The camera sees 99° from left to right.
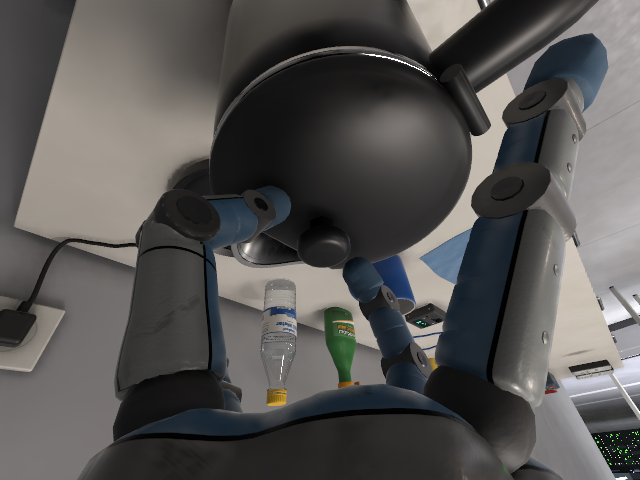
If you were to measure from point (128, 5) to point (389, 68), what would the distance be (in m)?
0.262

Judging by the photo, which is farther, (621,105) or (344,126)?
(621,105)

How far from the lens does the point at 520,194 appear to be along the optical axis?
54 mm

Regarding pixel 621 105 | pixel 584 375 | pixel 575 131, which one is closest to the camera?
pixel 575 131

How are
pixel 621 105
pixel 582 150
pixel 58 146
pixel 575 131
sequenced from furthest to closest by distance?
1. pixel 582 150
2. pixel 621 105
3. pixel 58 146
4. pixel 575 131

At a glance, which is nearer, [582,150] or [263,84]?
[263,84]

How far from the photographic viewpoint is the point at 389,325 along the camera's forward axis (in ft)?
0.381

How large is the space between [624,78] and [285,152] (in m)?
1.809

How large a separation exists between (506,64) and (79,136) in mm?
395

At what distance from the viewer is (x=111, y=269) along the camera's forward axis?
48.1cm

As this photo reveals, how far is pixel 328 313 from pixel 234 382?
0.799 ft

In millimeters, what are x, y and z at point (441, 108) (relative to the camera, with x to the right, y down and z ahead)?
(43, -46, 97)

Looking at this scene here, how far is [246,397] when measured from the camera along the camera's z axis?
0.543 m

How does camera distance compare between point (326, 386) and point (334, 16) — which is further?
point (326, 386)

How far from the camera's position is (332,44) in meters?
0.092

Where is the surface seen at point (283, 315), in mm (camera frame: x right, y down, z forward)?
(-66, 137, 500)

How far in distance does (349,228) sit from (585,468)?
375.7 cm

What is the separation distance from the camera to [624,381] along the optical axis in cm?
461.8

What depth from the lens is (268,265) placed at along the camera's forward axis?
17.6cm

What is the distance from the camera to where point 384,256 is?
0.535 ft

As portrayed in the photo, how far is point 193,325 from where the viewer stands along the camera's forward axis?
0.048 m

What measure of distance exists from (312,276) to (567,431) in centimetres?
353.8

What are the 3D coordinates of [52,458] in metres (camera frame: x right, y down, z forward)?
(-0.326, 0.266, 0.335)
